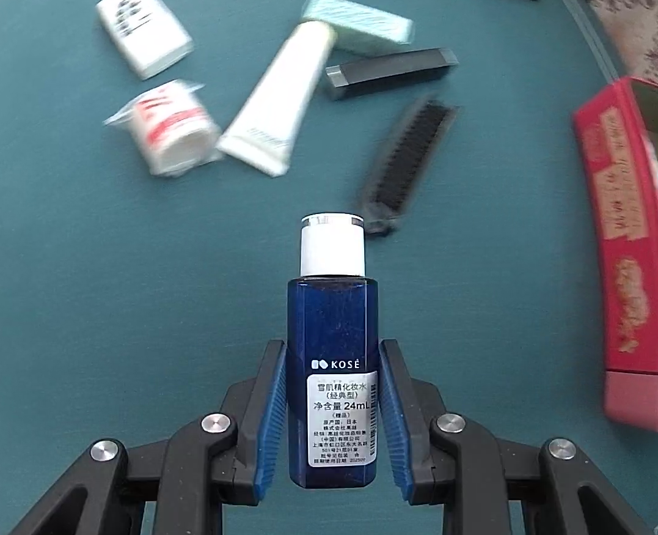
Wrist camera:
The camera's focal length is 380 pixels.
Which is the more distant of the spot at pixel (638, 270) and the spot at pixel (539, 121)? the spot at pixel (539, 121)
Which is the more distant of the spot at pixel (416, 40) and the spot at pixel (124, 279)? the spot at pixel (416, 40)
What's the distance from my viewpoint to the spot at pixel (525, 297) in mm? 179 mm
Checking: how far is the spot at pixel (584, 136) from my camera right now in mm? 186 mm
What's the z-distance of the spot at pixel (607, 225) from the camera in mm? 173 mm
